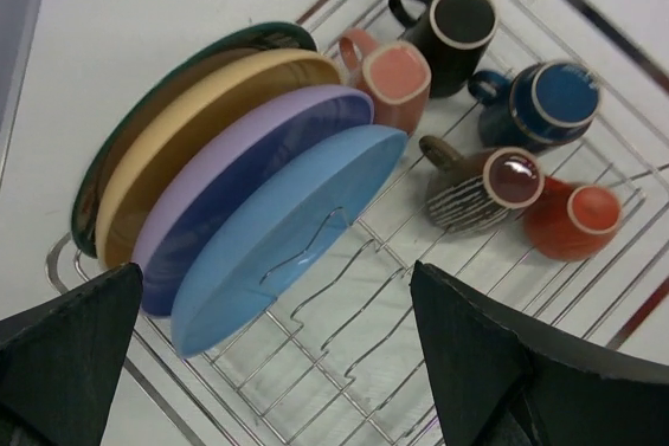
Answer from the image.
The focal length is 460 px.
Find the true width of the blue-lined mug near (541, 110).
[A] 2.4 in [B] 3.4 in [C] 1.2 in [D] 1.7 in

[B] 3.4 in

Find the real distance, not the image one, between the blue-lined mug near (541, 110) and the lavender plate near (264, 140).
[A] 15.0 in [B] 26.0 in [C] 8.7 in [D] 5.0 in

[C] 8.7 in

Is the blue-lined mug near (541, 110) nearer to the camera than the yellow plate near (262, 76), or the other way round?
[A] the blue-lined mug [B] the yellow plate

[B] the yellow plate

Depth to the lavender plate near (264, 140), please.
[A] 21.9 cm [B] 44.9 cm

[A] 21.9 cm

